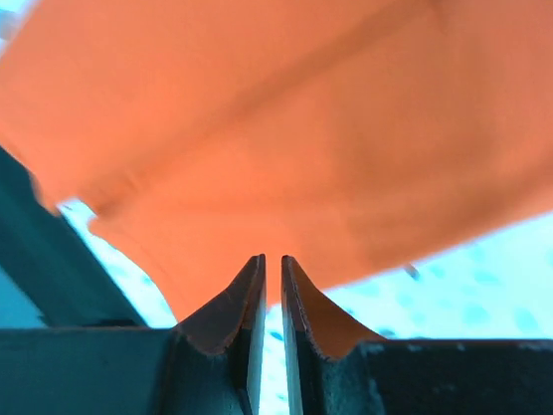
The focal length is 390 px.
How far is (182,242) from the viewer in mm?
262

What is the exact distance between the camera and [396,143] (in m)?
0.18

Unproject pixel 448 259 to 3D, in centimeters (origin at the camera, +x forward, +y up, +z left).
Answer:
(20.9, -2.8, -9.2)

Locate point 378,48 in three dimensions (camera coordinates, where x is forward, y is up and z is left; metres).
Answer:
(0.162, 0.066, -0.042)

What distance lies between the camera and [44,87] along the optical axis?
0.732 ft

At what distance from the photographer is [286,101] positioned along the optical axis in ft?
0.61

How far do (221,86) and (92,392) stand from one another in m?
0.18

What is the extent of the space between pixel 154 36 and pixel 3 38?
0.310ft

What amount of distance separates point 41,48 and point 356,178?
182mm

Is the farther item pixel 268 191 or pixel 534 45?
pixel 268 191

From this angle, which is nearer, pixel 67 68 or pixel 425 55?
pixel 425 55

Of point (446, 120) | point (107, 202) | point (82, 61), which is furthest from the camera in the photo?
point (107, 202)

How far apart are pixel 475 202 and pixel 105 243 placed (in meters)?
0.24

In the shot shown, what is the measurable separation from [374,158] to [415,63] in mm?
47

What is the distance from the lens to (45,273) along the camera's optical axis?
333 mm

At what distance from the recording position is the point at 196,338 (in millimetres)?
73

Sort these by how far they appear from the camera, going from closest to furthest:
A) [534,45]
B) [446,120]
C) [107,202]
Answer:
1. [534,45]
2. [446,120]
3. [107,202]

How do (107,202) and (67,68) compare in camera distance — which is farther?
(107,202)

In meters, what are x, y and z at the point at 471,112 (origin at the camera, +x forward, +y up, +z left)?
(0.166, 0.040, -0.083)

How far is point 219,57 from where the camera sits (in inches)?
7.24

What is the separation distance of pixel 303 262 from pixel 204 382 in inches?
7.81

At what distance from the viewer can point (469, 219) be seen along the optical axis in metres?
0.19

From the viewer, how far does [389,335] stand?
0.26 m
